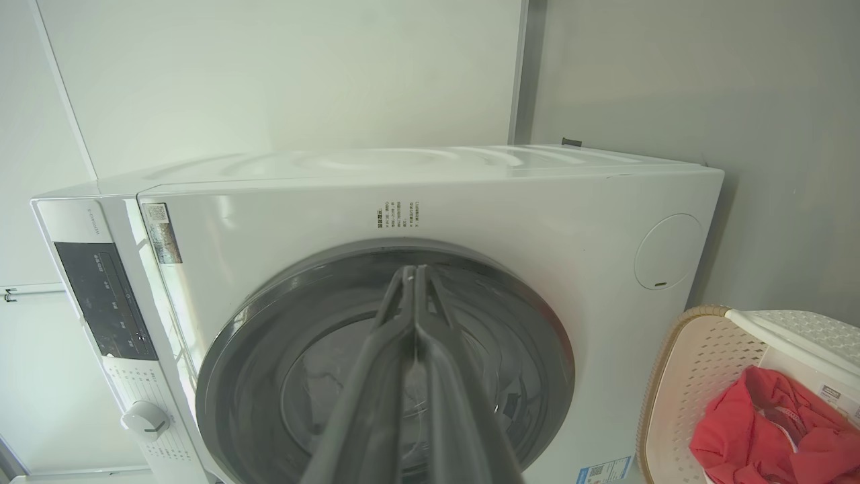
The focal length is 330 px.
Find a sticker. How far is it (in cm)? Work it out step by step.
Position in the image: (398, 214)
Edge pixels: (375, 214), (419, 214)
Span in pixels = 419 − 375 = 44 px
Physical span ≈ 5.0 cm
Depth = focal length × physical span / span in pixels = 330 × 5.0 / 44 = 37.5 cm
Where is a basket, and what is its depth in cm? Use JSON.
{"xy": [798, 343], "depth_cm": 25.4}
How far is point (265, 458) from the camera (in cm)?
46.1
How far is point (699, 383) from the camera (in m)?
0.429
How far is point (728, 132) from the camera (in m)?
0.443
